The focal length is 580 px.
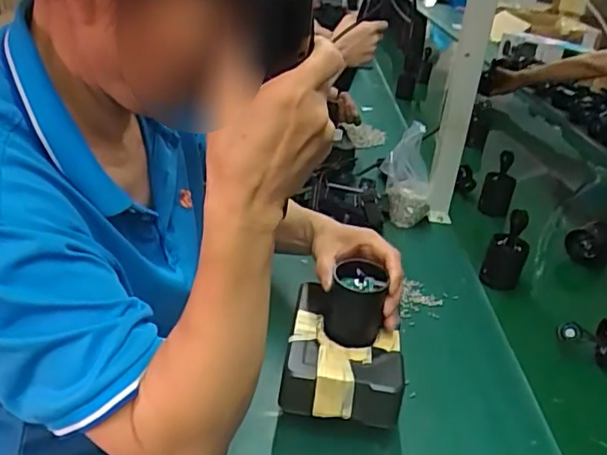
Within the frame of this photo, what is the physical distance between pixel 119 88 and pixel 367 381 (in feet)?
1.10

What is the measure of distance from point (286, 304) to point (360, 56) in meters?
0.67

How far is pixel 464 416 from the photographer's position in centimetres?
62.2

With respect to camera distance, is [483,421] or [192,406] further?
[483,421]

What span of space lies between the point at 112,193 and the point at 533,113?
207.9 cm

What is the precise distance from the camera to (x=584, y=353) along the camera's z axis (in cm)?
72.6

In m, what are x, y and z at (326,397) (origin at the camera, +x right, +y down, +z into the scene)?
(0.021, 0.156, 0.533)

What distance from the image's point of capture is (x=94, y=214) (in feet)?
1.55

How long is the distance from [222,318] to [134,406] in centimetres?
9.9

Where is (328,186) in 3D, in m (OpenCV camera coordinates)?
(0.046, -0.075, 1.044)

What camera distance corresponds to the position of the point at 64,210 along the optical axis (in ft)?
1.43

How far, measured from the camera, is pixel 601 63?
6.578 ft

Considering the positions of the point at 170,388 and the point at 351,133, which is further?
the point at 351,133

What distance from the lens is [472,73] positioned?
0.96 m

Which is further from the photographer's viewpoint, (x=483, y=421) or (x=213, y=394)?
(x=483, y=421)

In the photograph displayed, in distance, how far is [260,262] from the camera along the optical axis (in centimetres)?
38.2

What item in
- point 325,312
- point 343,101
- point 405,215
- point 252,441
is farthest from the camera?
point 343,101

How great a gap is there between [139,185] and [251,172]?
0.25 metres

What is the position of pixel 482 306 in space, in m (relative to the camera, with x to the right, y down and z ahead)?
(0.245, 0.107, 0.792)

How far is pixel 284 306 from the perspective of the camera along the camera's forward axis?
78.2 centimetres

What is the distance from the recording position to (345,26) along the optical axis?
1.19 meters

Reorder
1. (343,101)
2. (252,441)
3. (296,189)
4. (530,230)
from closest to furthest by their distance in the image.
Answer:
(296,189), (252,441), (343,101), (530,230)

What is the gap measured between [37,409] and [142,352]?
0.08 meters
